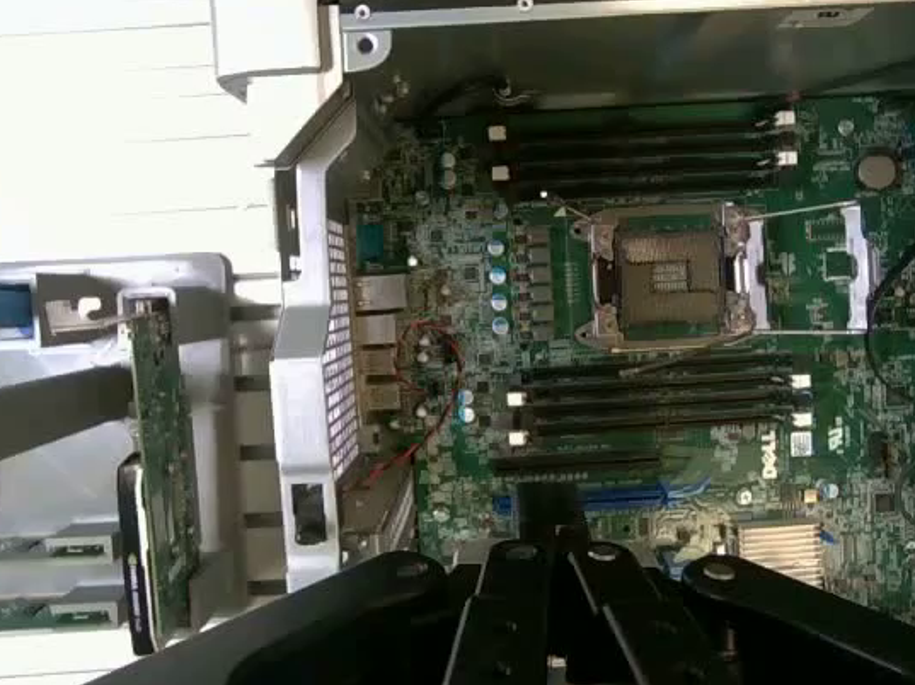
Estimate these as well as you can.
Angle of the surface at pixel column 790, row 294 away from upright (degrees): 89
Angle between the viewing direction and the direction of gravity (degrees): 5
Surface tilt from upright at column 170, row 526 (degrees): 4
